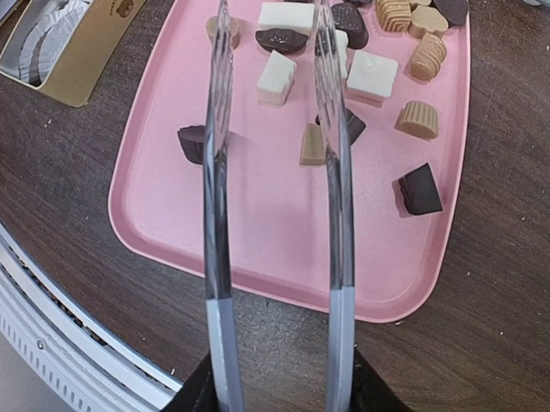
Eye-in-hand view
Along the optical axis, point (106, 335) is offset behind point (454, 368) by 3.2 cm.
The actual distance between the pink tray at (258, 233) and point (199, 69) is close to 12.0 cm.
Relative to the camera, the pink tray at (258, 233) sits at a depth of 17.8 cm.
